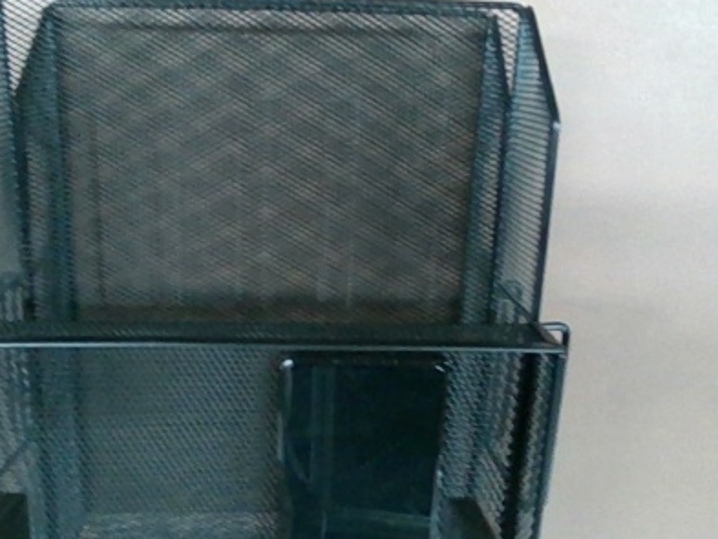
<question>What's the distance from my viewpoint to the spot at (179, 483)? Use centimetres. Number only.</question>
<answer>44.5</answer>
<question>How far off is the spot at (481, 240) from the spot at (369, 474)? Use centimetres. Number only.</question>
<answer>15.5</answer>
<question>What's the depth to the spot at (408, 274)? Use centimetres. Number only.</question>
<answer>42.8</answer>
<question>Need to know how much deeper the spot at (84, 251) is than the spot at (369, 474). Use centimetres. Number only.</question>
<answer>9.6</answer>
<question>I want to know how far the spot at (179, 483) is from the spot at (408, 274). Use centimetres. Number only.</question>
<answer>19.7</answer>
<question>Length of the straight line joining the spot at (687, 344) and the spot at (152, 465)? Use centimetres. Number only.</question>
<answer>34.5</answer>
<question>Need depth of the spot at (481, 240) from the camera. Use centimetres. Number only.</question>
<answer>40.4</answer>
